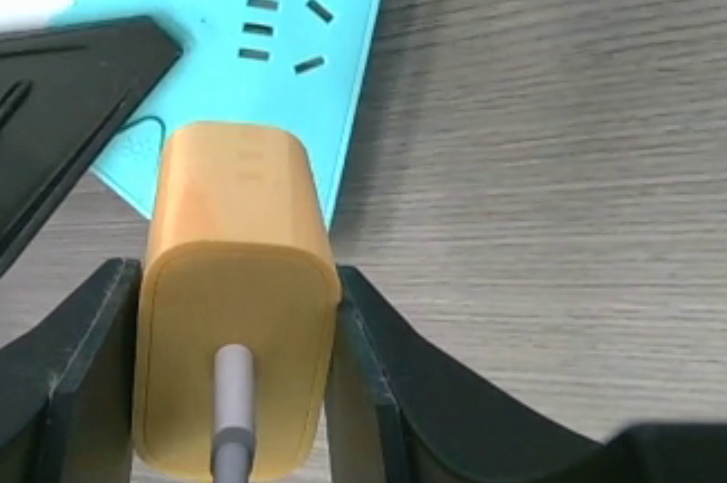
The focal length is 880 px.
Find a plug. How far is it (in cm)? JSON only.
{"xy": [238, 273], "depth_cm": 11.8}
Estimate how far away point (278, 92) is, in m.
0.216
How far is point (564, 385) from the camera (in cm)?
22.8
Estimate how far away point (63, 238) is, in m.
0.329
